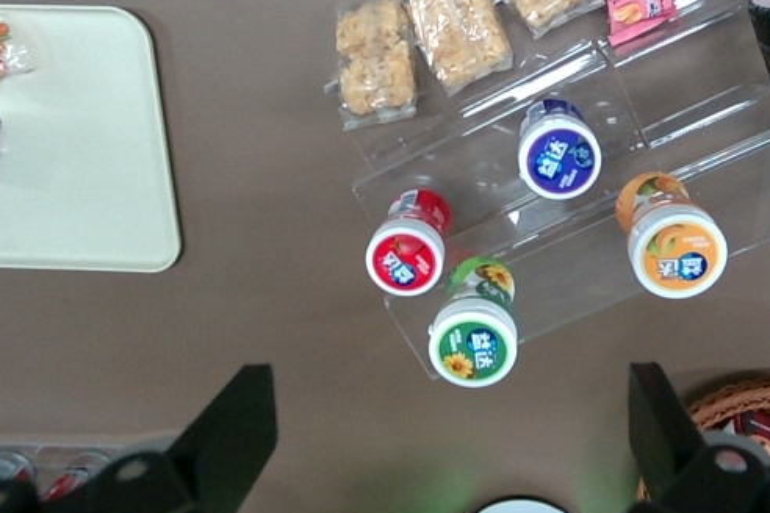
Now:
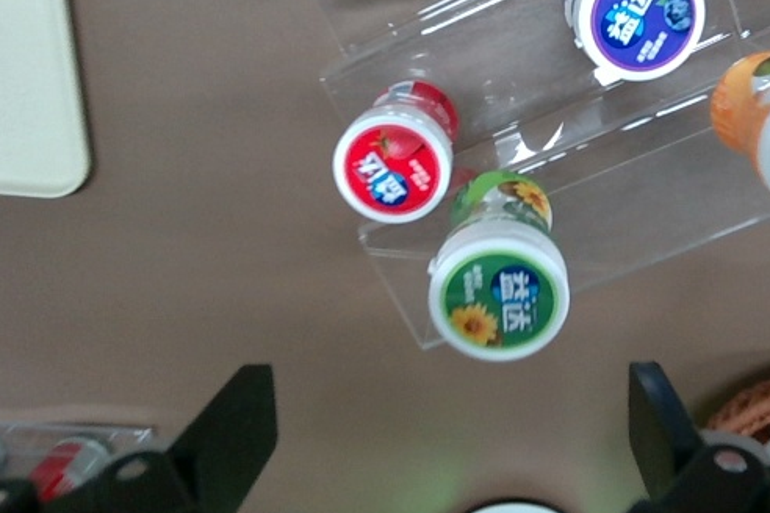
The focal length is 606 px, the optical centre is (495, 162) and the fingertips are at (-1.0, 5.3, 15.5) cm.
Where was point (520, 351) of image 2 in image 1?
[488, 380]
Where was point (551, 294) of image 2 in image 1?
[504, 345]
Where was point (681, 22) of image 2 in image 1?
[586, 162]
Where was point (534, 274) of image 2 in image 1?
[493, 333]
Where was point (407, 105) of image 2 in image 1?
[412, 218]
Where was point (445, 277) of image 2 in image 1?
[438, 337]
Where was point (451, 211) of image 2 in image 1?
[446, 285]
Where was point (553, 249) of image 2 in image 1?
[506, 316]
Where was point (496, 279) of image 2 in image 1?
[469, 337]
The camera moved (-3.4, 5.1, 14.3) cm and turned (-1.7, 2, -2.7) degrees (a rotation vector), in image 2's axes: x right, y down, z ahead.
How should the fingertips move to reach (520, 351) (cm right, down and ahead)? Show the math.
Same point in image 1: (488, 380)
Lens distortion: small
Corrected for the turn = (488, 380) rotated by (1.7, -2, 2.7) degrees = (457, 359)
Parallax in x = 457 - 520 = -63 px
Pixels from centre = 457 - 495 = -38 px
Depth = (focal length * move right - pixels from centre * move ahead) / parallax = (606 * (-3.4) - (-38) * 14.3) / (-63) = (-2060.4 - (-543.4)) / (-63) = -1517 / (-63) = 24.1 cm
Right of the camera = (x - centre x) * depth / focal length = (520 - 495) * 24.1 / 606 = 1.0 cm
Down from the camera = (y - centre y) * depth / focal length = (351 - 162) * 24.1 / 606 = 7.5 cm
Offset = (right, down, depth) - fingertips = (1.0, 7.5, 24.1) - (-1.0, 5.3, 15.5) = (2.0, 2.2, 8.6) cm
If I closed now, would that point be between the fingertips? no
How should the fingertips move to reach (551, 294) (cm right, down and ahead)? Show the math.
Same point in image 1: (504, 345)
Lens distortion: small
Corrected for the turn = (504, 345) rotated by (1.7, -2, 2.7) degrees = (475, 325)
Parallax in x = 475 - 551 = -76 px
Pixels from centre = 475 - 495 = -20 px
Depth = (focal length * move right - pixels from centre * move ahead) / parallax = (606 * (-3.4) - (-20) * 14.3) / (-76) = (-2060.4 - (-286)) / (-76) = -1774.4 / (-76) = 23.3 cm
Right of the camera = (x - centre x) * depth / focal length = (551 - 495) * 23.3 / 606 = 2.2 cm
Down from the camera = (y - centre y) * depth / focal length = (294 - 162) * 23.3 / 606 = 5.1 cm
Offset = (right, down, depth) - fingertips = (2.2, 5.1, 23.3) - (-1.0, 5.3, 15.5) = (3.2, -0.2, 7.8) cm
If I closed now, would that point be between the fingertips? no
